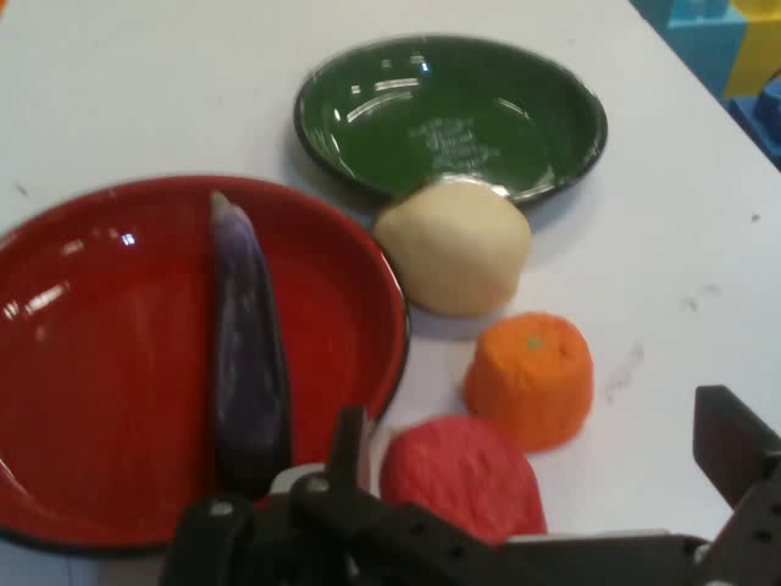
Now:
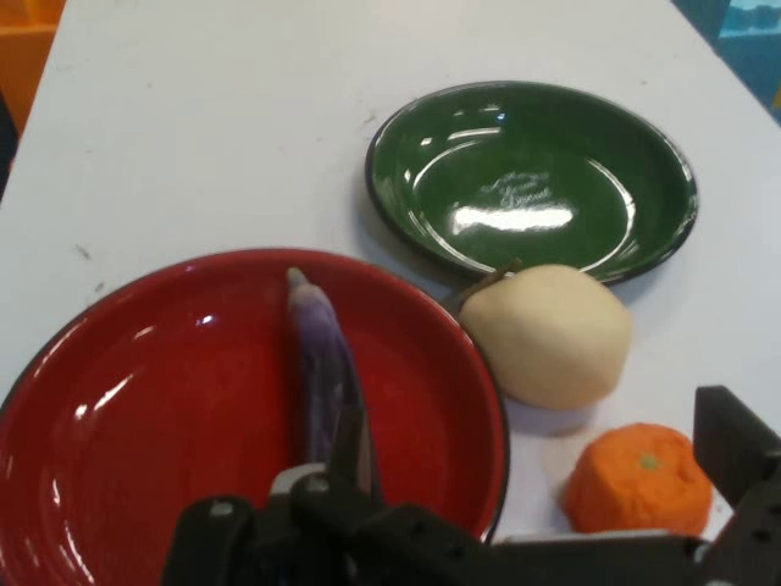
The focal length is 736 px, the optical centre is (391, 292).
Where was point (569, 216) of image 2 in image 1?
[490, 156]
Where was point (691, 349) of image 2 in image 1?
[595, 267]
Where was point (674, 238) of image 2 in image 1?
[584, 163]
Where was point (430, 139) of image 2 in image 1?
[358, 87]
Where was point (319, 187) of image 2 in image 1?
[251, 131]
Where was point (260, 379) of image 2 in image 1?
[182, 293]
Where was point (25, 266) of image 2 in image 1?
out of view
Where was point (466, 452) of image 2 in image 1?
[372, 349]
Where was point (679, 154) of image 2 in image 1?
[592, 96]
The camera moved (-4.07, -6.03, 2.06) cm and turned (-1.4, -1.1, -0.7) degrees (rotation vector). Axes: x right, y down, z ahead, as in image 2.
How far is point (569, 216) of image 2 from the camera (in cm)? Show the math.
Same point in image 1: (490, 156)
Lens distortion: small
With the camera's turn undone = (490, 156) rotated by (1.4, 1.1, 0.7) degrees = (507, 138)
Shift in y = 138 − 216 = -78 px
Pixels from centre = 138 − 292 = -154 px
Depth = (focal length × move down − pixels from centre × move ahead) ÷ shift = (736 × (-6.03) − (-154) × 2.06) ÷ (-78) = (-4438.08 − (-317.24)) ÷ (-78) = -4120.84 ÷ (-78) = 52.8 cm
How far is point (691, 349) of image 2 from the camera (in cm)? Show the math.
Same point in image 1: (595, 267)
Lens distortion: small
With the camera's turn undone = (595, 267) rotated by (1.4, 1.1, 0.7) degrees = (611, 251)
Shift in y = 251 − 349 = -98 px
Pixels from centre = 251 − 292 = -41 px
Depth = (focal length × move down − pixels from centre × move ahead) ÷ shift = (736 × (-6.03) − (-41) × 2.06) ÷ (-98) = (-4438.08 − (-84.46)) ÷ (-98) = -4353.62 ÷ (-98) = 44.4 cm
